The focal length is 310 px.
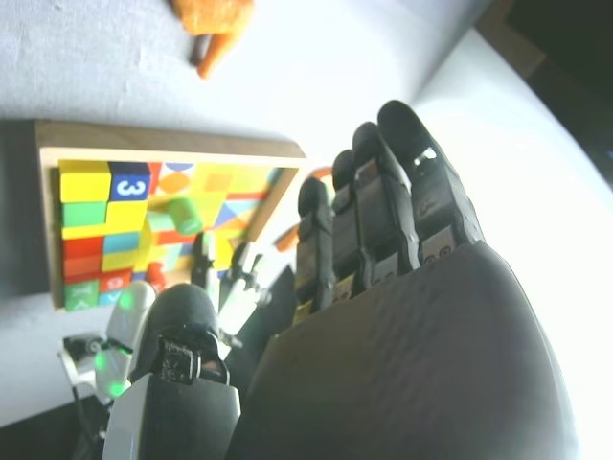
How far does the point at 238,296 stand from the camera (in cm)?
32.9

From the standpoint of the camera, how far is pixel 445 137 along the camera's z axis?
0.443 metres

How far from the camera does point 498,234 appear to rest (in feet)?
1.455
